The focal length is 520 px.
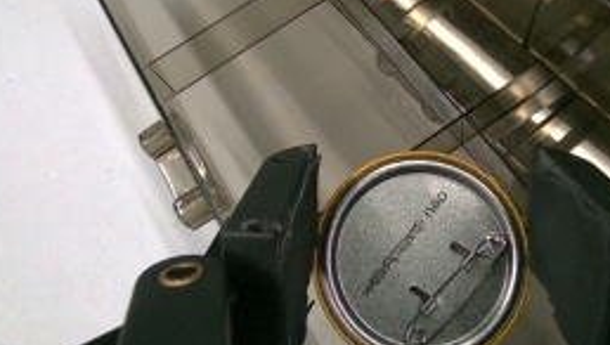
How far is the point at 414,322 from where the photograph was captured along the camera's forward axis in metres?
0.084

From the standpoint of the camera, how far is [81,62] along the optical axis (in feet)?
0.766

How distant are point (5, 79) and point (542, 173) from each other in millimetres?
232

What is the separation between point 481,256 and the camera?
0.278 feet

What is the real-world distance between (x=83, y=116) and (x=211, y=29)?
6.3cm

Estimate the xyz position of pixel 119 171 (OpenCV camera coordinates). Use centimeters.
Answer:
(-7.0, -0.1, 20.7)

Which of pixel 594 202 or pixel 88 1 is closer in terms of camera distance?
pixel 594 202

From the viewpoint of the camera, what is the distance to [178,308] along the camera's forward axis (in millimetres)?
62

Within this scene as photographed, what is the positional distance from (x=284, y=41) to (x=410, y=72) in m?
0.056

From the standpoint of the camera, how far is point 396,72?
0.652 ft

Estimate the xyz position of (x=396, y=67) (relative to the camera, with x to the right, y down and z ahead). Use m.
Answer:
(0.036, -0.042, 0.199)

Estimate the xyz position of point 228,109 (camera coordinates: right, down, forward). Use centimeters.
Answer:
(-3.0, -2.5, 20.8)

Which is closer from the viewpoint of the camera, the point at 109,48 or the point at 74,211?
the point at 74,211

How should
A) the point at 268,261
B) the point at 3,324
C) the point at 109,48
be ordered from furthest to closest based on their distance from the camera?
1. the point at 109,48
2. the point at 3,324
3. the point at 268,261

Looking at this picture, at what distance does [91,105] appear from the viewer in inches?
8.78

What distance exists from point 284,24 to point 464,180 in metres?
0.151

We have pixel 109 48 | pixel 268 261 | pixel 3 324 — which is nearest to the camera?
pixel 268 261

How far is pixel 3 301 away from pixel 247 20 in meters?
0.139

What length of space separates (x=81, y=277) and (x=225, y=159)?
64 millimetres

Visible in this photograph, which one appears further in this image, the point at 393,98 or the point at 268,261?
the point at 393,98

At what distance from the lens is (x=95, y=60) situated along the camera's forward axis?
23.3 centimetres

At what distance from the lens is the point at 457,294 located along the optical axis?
0.084 m

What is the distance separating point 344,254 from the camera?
8.9 centimetres
